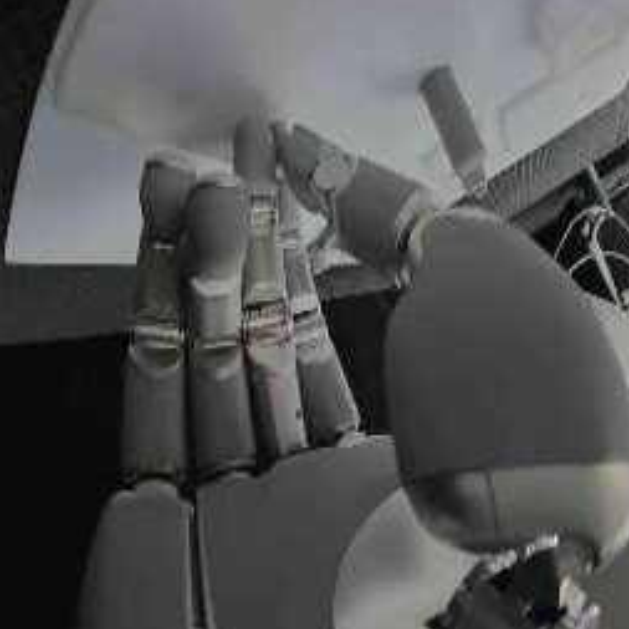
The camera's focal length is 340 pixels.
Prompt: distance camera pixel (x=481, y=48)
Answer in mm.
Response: Approximately 124 mm.

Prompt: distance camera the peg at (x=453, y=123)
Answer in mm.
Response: Approximately 117 mm.

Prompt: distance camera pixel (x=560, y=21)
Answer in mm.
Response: Approximately 113 mm.

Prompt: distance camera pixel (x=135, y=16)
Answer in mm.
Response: Approximately 63 mm.

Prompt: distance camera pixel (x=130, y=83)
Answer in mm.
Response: Approximately 81 mm.

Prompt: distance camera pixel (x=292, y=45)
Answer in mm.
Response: Approximately 92 mm.

